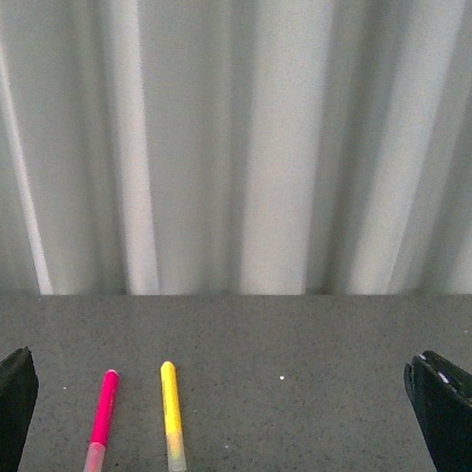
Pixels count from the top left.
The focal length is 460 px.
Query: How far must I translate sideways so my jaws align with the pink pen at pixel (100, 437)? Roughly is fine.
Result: 8 cm left
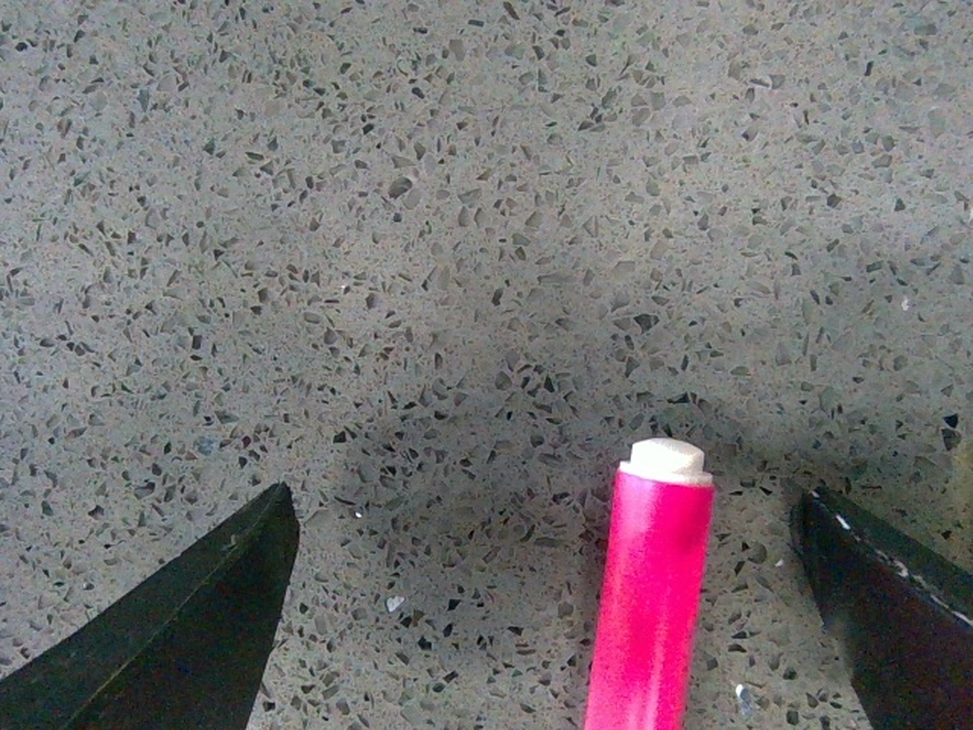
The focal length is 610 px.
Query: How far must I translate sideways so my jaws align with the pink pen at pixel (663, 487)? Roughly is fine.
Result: 2 cm right
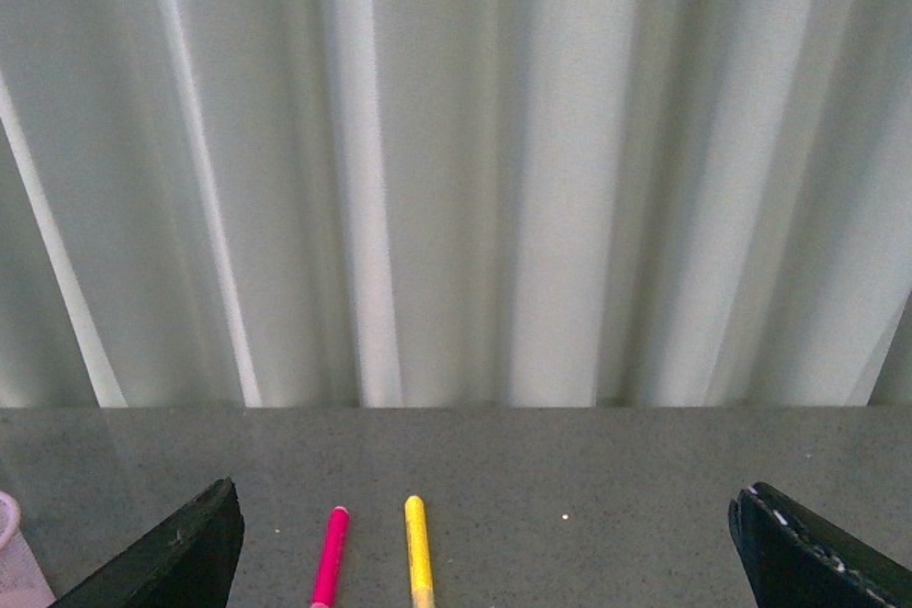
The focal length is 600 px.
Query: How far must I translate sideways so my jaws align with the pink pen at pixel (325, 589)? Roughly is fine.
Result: 8 cm left
